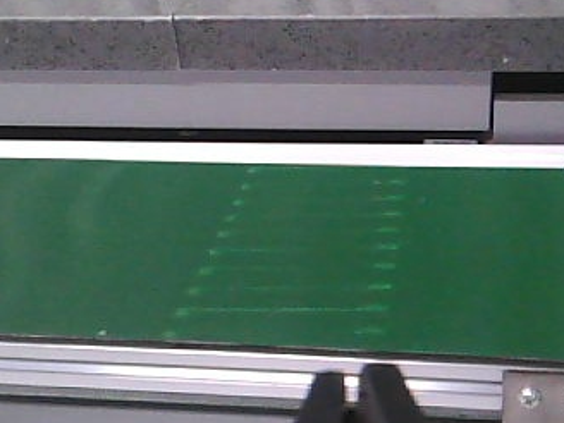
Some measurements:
In terms of distance to the camera, between the spot at pixel (320, 85) and the spot at pixel (389, 220) the larger belongs to the spot at pixel (320, 85).
Looking through the camera, the spot at pixel (52, 133) is about 670 millimetres away.
Depth-wise, of the spot at pixel (195, 408) and the spot at pixel (427, 9), the nearer is the spot at pixel (195, 408).
The spot at pixel (329, 98) appears at a camera distance of 615 millimetres.
The spot at pixel (288, 85) appears at a camera distance of 615 millimetres.
